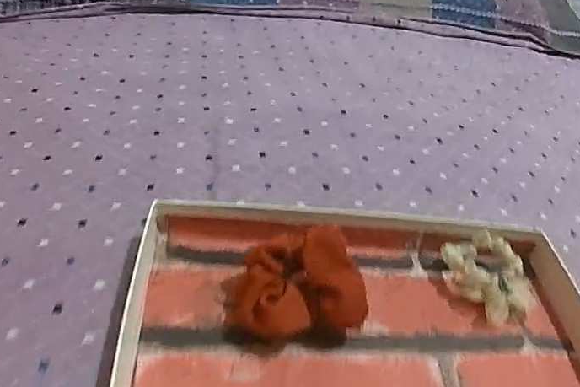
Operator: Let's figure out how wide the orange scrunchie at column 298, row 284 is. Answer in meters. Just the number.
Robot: 0.088
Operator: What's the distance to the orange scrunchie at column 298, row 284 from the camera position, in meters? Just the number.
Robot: 0.327
